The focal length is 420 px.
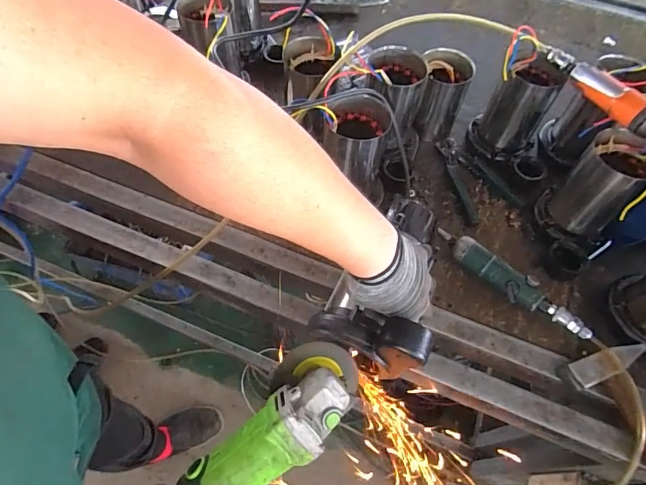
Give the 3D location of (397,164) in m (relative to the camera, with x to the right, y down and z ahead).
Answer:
(0.129, -0.134, 0.731)

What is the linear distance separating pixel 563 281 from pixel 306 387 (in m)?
0.44

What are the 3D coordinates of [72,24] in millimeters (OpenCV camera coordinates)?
(-117, -101, 198)

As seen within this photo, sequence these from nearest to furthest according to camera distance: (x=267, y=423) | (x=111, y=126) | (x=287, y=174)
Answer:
(x=111, y=126), (x=287, y=174), (x=267, y=423)

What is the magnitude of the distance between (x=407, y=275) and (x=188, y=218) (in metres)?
0.39

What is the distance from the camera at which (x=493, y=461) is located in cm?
96.5

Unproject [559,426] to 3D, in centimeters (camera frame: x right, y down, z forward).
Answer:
(30.3, 23.5, 54.4)

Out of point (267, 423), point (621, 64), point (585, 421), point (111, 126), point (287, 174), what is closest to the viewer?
point (111, 126)

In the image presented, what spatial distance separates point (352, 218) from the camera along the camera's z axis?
350 mm

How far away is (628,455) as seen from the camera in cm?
52.9

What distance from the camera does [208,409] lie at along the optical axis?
48.65 inches

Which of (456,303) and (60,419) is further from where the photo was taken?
(456,303)

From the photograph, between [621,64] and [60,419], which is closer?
[60,419]

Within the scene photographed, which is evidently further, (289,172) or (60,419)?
(60,419)

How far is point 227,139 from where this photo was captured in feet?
0.83

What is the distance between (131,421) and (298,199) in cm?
99.9

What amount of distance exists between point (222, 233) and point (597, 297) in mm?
586

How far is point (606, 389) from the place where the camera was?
0.56 m

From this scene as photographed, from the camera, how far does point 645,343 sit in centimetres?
57.0

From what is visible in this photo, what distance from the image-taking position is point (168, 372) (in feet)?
4.31

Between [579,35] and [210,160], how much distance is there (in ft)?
3.37

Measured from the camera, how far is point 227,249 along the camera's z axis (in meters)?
0.65

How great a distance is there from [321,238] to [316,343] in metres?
0.20
